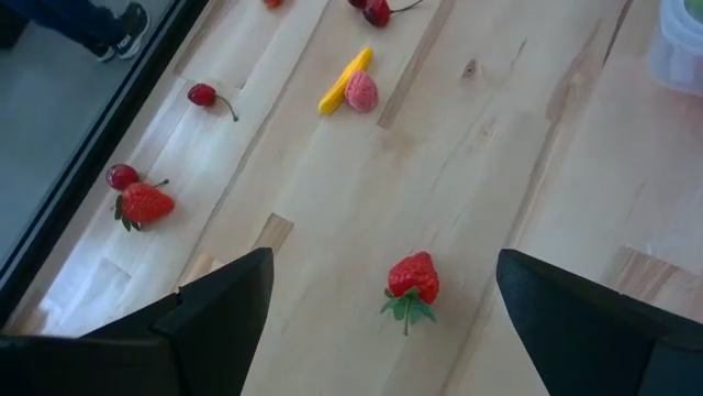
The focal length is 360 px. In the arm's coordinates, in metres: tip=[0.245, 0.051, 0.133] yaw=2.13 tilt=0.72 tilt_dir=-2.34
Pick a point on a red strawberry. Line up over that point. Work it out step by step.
Red strawberry: pixel (414, 279)
Spot straight below the gripper: (411, 296)
Offset right in the picture ≈ 0.003 m
Offset up in the picture ≈ 0.009 m
Picture right, in the arm's axes = (cos(yaw), sin(yaw)) = (cos(2.13), sin(2.13)) = (-0.531, 0.848)
Picture up, in the arm's axes = (-sin(yaw), cos(yaw)) = (-0.848, -0.531)
Move = offset right × picture right + offset up × picture up = 0.003 × (-0.531, 0.848) + 0.009 × (-0.848, -0.531) = (-0.009, -0.002) m
Goal = tip + move = (0.245, 0.051) + (-0.009, -0.002) = (0.236, 0.049) m
Length of the move = √((-0.009)² + (-0.002)²) = 0.009 m
Lined up before moving (within 0.02 m)? 0.009 < 0.02, so yes
